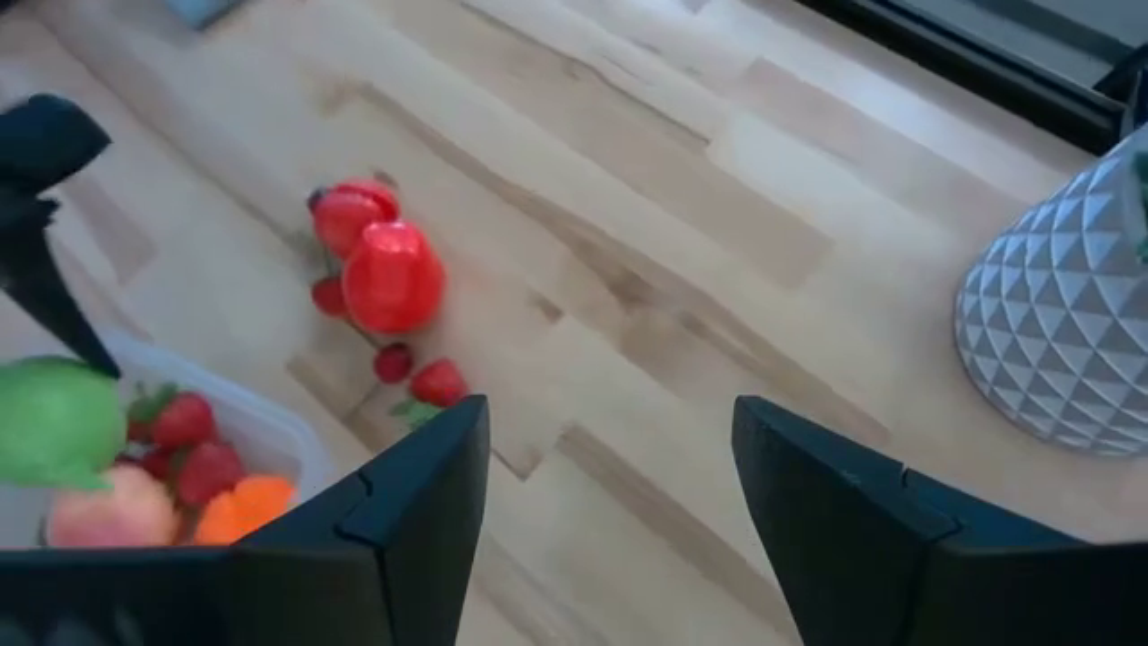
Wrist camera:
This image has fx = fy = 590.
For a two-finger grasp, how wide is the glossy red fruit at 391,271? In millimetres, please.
53 mm.

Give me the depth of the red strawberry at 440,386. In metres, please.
0.307 m.

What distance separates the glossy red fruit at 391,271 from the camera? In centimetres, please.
30.4 cm.

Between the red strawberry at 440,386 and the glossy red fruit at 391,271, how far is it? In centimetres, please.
6.5 cm.

